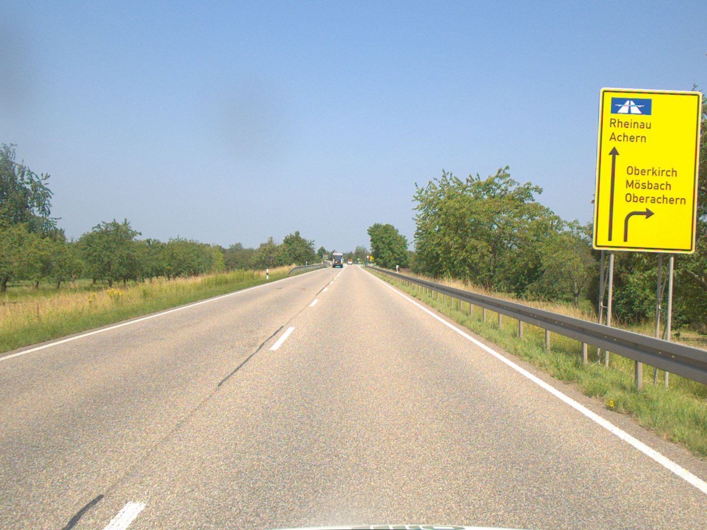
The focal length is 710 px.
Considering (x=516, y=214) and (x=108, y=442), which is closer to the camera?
(x=108, y=442)

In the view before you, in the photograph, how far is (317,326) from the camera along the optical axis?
17.1 m

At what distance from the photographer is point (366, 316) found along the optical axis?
20.0 meters

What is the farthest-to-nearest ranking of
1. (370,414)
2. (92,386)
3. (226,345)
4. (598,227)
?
(226,345)
(598,227)
(92,386)
(370,414)

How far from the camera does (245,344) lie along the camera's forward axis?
13261 mm

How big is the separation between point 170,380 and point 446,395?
3.54 metres

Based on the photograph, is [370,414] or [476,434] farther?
[370,414]

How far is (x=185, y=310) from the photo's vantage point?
851 inches

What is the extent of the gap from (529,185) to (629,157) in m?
30.5

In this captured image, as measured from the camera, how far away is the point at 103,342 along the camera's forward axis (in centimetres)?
1323

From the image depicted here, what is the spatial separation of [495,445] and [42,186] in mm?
73949

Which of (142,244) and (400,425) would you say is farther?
(142,244)

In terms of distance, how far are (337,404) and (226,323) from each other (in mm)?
10300

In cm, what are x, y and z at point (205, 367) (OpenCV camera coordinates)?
(-213, 141, 1037)

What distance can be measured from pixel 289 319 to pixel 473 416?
38.3 feet

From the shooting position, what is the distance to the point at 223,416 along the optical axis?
23.3ft

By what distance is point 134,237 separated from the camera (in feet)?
229

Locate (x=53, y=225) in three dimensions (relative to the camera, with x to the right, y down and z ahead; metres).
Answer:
(-30.27, -3.82, 72.66)

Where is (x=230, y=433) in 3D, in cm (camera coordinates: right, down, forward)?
(-109, 144, 640)

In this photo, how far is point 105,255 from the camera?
205ft

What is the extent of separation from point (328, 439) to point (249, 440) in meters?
0.70

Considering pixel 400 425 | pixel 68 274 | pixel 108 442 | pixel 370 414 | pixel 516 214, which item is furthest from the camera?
pixel 68 274

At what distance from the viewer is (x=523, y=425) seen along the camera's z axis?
22.6 ft
